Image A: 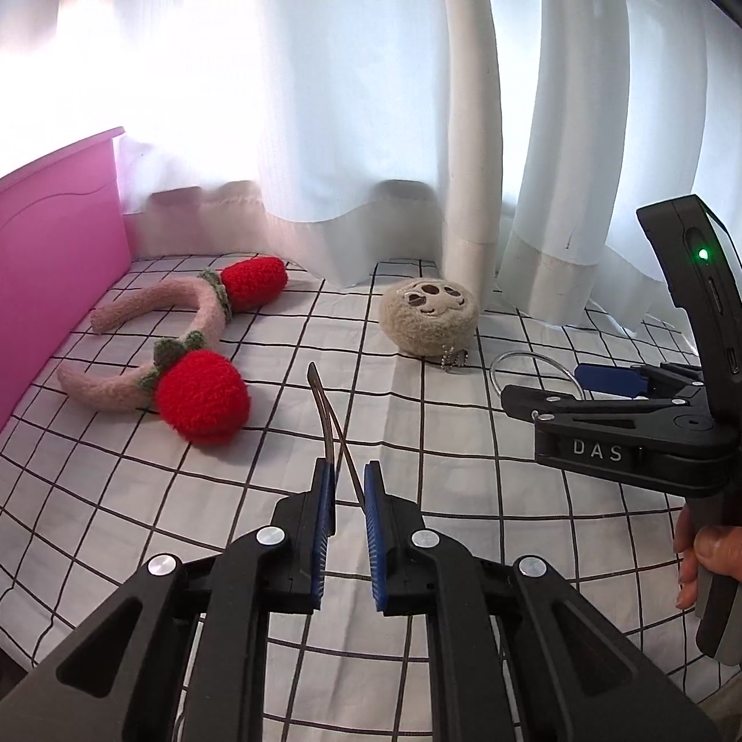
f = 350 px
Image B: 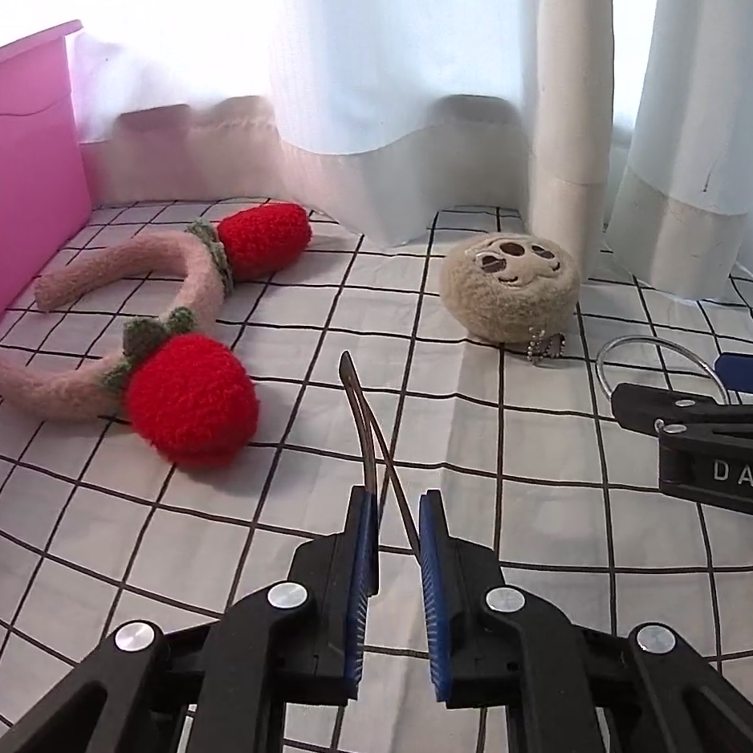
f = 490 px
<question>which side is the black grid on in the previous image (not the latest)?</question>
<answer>left</answer>
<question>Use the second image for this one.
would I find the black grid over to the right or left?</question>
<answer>left</answer>
